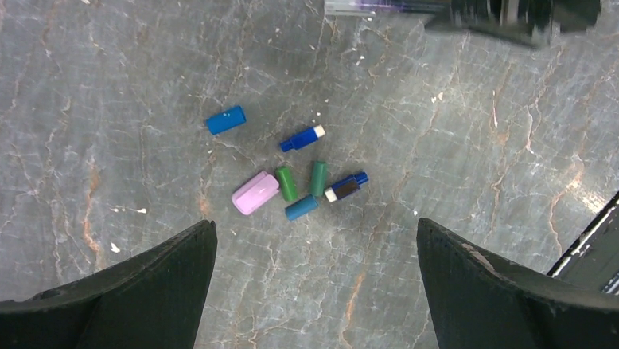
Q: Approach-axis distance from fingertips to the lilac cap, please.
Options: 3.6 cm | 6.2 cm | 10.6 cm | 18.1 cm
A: 10.6 cm
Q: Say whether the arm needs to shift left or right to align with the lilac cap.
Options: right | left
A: left
